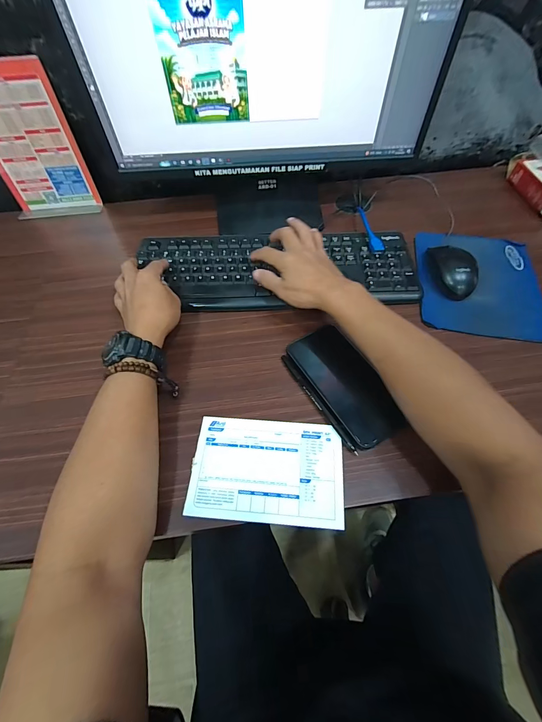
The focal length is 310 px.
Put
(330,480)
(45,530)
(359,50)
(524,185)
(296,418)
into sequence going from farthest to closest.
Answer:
1. (524,185)
2. (359,50)
3. (296,418)
4. (330,480)
5. (45,530)

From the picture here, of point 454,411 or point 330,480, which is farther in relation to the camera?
point 330,480

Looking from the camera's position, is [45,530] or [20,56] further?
[20,56]

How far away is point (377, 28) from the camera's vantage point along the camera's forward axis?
39.0cm

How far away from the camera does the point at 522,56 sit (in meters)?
0.537

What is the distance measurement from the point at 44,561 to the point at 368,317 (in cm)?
35.8

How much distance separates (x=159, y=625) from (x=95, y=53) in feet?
4.000

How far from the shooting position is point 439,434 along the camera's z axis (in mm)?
291

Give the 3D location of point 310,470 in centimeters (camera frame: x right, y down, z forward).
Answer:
(4.3, 11.9, 33.7)

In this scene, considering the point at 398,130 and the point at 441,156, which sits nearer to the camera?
the point at 398,130

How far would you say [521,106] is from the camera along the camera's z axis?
603mm

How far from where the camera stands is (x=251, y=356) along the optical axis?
422 millimetres

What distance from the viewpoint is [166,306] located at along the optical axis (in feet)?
1.259

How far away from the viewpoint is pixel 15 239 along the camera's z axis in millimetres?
604

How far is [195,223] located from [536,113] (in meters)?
0.708

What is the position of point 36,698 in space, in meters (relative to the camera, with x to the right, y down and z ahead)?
(-0.140, 0.201, 0.185)

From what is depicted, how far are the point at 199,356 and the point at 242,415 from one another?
0.361 ft

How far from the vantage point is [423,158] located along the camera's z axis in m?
0.651

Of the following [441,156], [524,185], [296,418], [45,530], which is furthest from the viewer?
[441,156]

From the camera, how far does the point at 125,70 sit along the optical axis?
0.417 meters

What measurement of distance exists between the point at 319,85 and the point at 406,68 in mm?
118

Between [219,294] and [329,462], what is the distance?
0.281 metres

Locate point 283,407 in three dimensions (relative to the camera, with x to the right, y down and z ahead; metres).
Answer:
(0.015, 0.056, 0.378)
